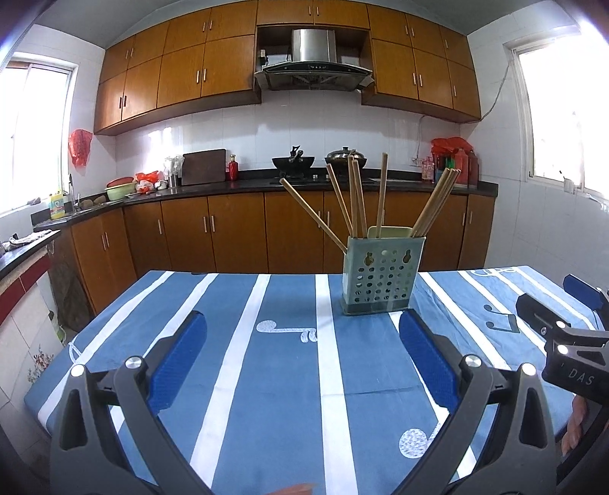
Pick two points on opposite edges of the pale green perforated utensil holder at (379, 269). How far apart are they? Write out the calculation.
Real size: about 15.5 cm
Edge pixels: (380, 312), (385, 226)
Size in pixels = sqrt((385 - 380)^2 + (312 - 226)^2) = 86 px
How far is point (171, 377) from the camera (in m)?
0.073
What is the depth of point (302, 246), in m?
1.570
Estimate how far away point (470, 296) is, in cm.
42.1
